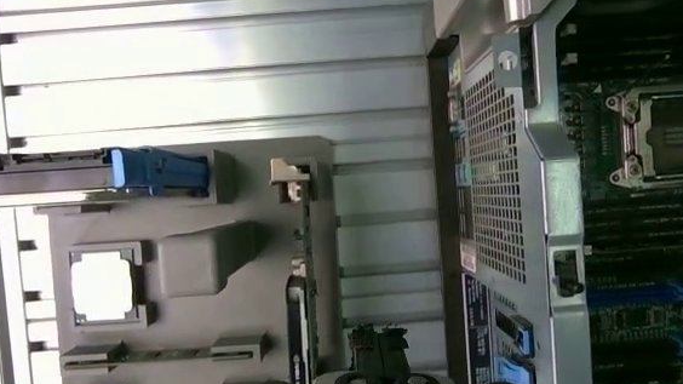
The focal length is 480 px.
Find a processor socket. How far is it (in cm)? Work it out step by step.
Pixel: (676, 126)
Edge pixels: (671, 86), (678, 184)
Size in the image = √((678 - 671)² + (184 - 86)²) = 98 px
Physical size ≈ 7.3 cm
Distance from the camera = focal length × physical size / size in the image = 480 × 7.3 / 98 = 35.8 cm
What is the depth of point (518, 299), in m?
0.24
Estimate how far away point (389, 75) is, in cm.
36.4
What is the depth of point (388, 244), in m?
0.37
